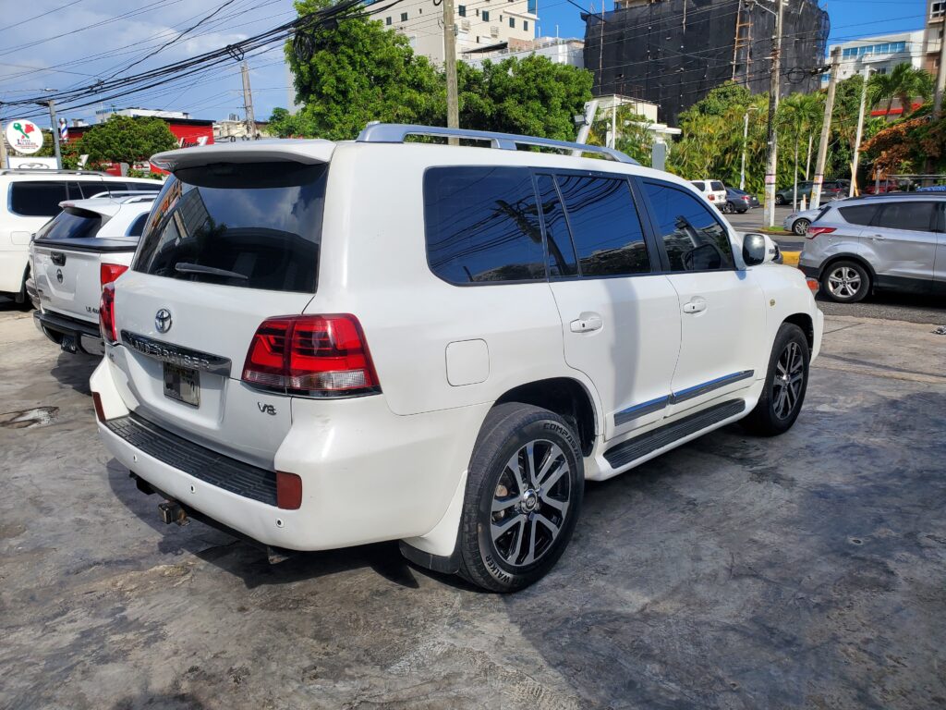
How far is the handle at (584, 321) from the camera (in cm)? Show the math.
Edge pixels: (569, 325), (602, 321)
True size ~ 14.4 cm
Size in pixels = sqrt((602 - 569)**2 + (325 - 321)**2) = 33 px
Focal length ~ 710 px
Distance from the camera = focal length * true size / size in pixels = 710 * 14.4 / 33 = 309.8 cm
